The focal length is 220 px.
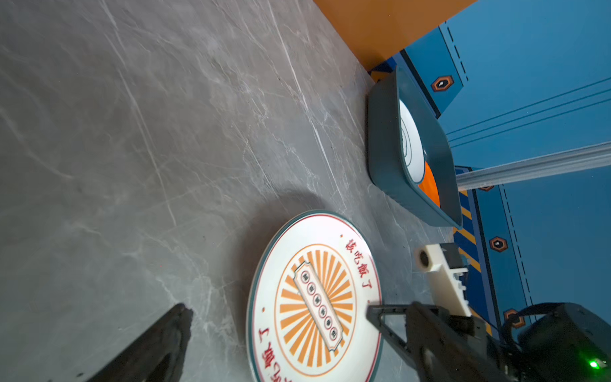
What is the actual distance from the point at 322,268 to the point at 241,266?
0.283ft

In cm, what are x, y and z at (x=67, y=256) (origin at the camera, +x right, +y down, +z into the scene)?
(-14.2, 3.6, 12.9)

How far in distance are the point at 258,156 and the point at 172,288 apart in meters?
0.138

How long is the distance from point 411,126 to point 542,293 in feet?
1.928

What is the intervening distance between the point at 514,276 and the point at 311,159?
772 millimetres

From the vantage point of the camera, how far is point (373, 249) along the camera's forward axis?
381 mm

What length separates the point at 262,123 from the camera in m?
0.257

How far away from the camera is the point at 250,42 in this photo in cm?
26.6

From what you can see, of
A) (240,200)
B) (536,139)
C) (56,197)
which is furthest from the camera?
(536,139)

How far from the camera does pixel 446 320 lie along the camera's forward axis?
0.853ft

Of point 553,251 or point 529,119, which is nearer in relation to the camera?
point 529,119

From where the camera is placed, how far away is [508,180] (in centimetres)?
76.7

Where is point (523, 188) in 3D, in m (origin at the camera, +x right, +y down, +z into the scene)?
(0.702, -0.009, 0.747)

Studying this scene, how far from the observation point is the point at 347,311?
255 millimetres

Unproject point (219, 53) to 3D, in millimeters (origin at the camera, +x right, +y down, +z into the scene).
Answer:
(-90, -135, 232)

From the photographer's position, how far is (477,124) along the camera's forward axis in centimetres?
63.0

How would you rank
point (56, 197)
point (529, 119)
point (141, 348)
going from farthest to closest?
1. point (529, 119)
2. point (56, 197)
3. point (141, 348)

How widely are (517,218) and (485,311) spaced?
290 millimetres

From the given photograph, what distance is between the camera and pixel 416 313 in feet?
0.303

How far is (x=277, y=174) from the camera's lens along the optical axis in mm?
259

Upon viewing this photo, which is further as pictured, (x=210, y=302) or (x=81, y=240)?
(x=210, y=302)

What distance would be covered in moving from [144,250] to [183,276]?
33mm

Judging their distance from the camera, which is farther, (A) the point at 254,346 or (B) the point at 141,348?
(A) the point at 254,346
